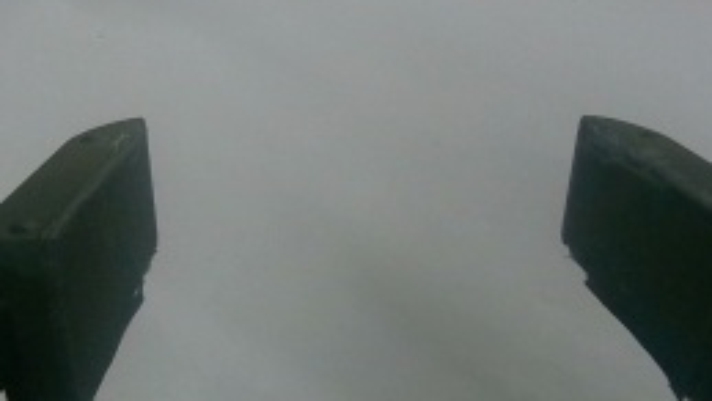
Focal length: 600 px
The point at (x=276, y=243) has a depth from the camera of 16 centimeters.
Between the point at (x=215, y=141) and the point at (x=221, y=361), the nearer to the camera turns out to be the point at (x=221, y=361).
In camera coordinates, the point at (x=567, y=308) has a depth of 15 centimeters.
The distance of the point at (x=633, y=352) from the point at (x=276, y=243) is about 9 centimeters.
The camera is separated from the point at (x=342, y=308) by 15 centimeters.
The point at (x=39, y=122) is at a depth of 17 centimeters.
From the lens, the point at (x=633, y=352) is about 15 centimeters away.
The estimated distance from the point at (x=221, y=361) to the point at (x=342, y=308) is 3 centimeters.
